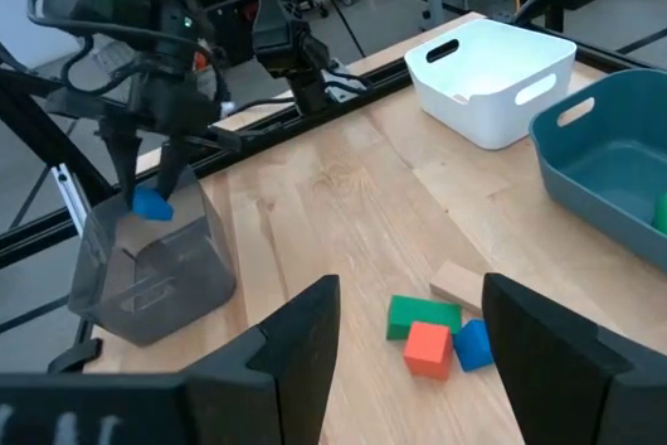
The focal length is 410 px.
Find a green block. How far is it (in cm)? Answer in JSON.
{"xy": [409, 308], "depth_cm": 34.3}
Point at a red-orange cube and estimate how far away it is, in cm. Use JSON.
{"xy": [428, 346], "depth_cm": 30.3}
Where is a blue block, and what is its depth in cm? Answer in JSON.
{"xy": [471, 343], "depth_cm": 30.8}
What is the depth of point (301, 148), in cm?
62.3
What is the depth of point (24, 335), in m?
1.837
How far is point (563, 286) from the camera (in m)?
0.336
